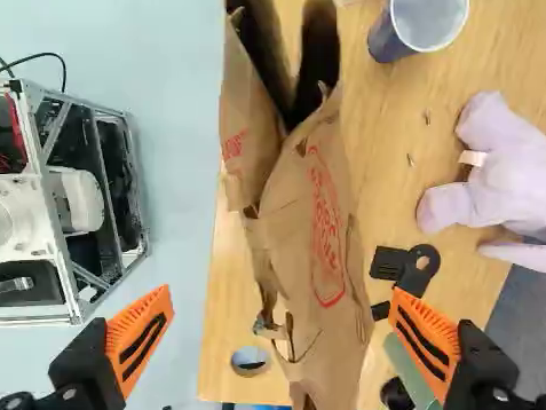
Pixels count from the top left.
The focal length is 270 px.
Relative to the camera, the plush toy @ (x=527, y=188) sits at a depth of 371 mm.
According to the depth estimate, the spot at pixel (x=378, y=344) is 547 mm from the camera.
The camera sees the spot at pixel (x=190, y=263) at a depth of 1201 mm.
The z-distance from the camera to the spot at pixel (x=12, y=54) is 970 mm.
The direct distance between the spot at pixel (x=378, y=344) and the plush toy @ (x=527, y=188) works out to 385 mm.
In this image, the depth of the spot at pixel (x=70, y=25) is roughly 971 mm.
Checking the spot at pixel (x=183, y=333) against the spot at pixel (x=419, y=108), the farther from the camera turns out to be the spot at pixel (x=183, y=333).
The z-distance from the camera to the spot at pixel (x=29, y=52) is 976 mm.
